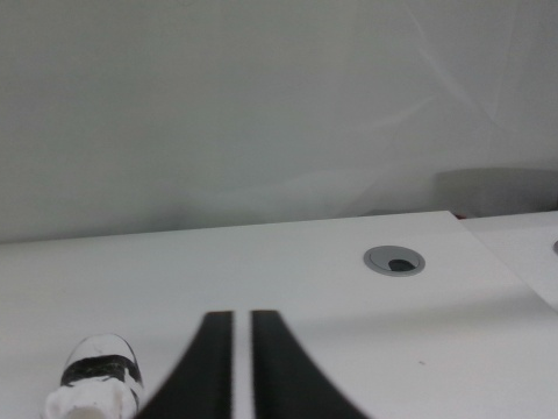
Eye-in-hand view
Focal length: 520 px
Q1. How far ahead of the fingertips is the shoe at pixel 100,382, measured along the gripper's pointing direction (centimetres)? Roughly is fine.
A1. About 13 cm

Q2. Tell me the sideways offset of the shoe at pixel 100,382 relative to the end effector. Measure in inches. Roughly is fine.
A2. Left by 3 in

